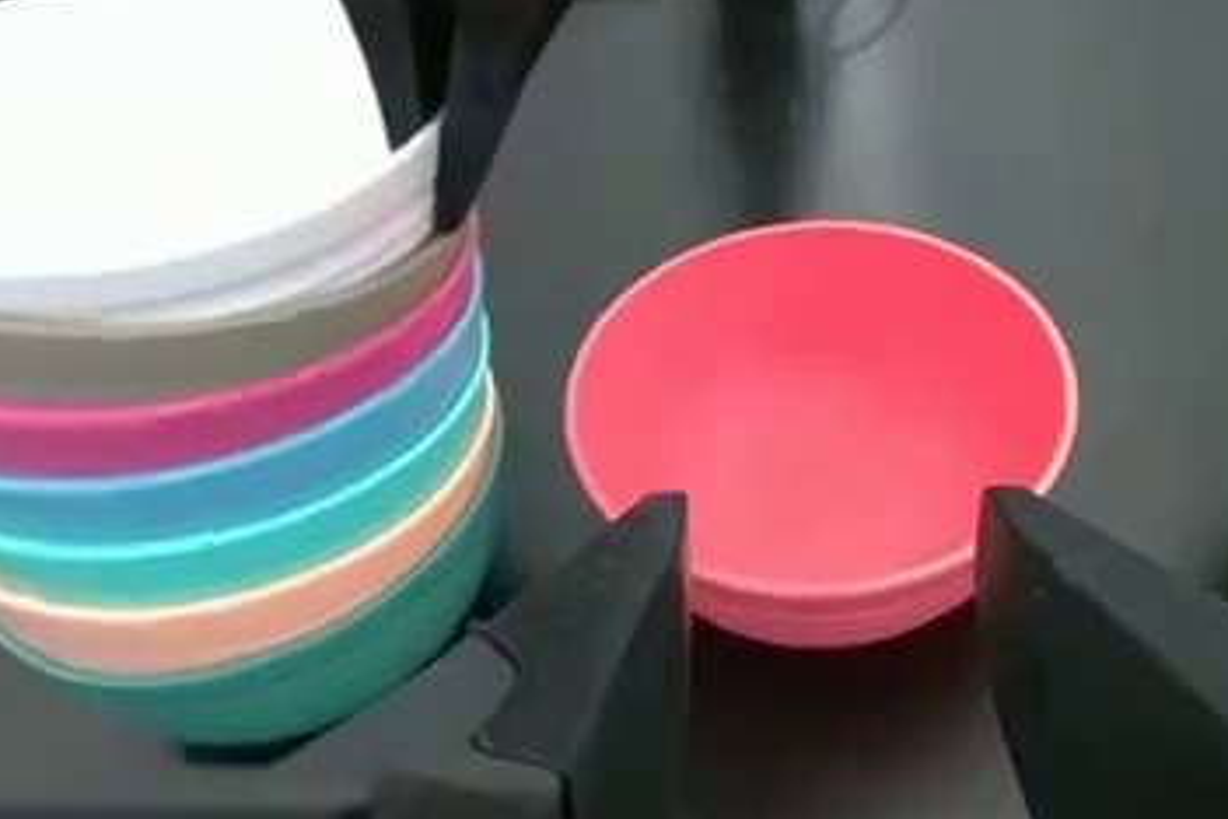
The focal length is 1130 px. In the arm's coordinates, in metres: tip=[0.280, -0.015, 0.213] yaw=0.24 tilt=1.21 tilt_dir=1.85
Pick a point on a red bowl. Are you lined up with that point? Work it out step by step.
Red bowl: at (823, 425)
Where the gripper would land, going straight down: below the image
Gap right in the image ≈ 0.002 m
Gap up in the image ≈ 0.202 m
Image right, in the arm's axes = (cos(yaw), sin(yaw)) = (cos(0.24), sin(0.24)) = (0.971, 0.238)
Image up, in the arm's axes = (-sin(yaw), cos(yaw)) = (-0.238, 0.971)
Move = gap right * image right + gap up * image up = 0.002 * (0.971, 0.238) + 0.202 * (-0.238, 0.971) = (-0.046, 0.197) m
New position = tip + move = (0.280, -0.015) + (-0.046, 0.197) = (0.234, 0.182) m
Length of the move = sqrt((-0.046)^2 + 0.197^2) = 0.202 m
Lined up (within 0.02 m)? 0.202 >= 0.02, so no
